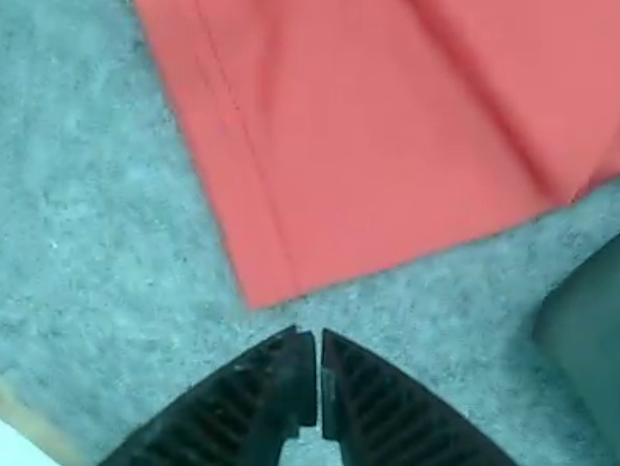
Seen from the camera, the surface at <363, 60> lies at a depth of 21.0 cm.
Comparing the surface at <556, 454> and the surface at <583, 74>, the more distant object is the surface at <556, 454>.
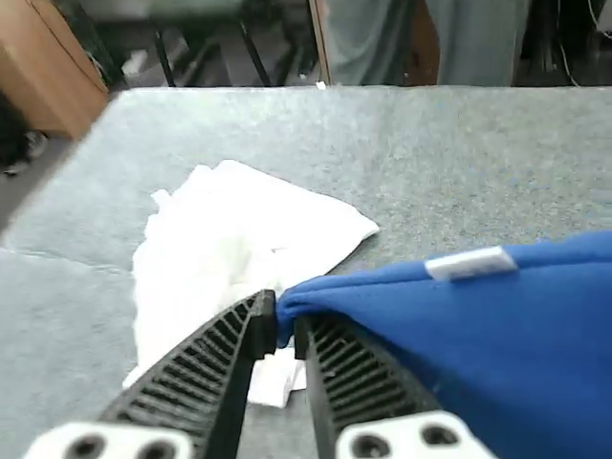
Seen from the camera, the surface at <105, 323> lies at a depth of 38.6 cm.
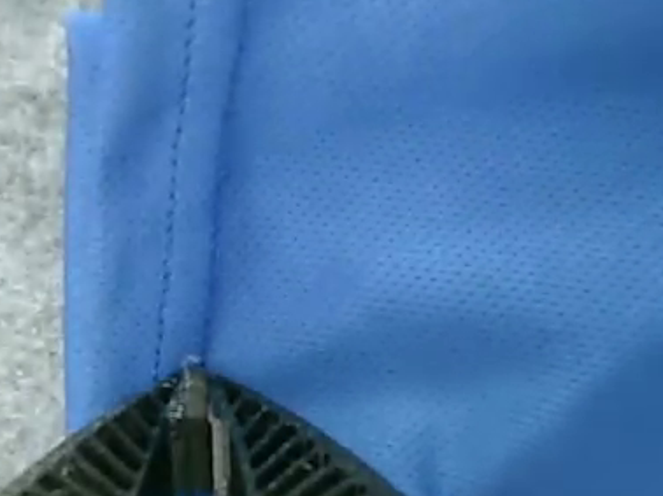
Seen from the camera, the surface at <593, 433> lies at a depth of 13.3 cm.
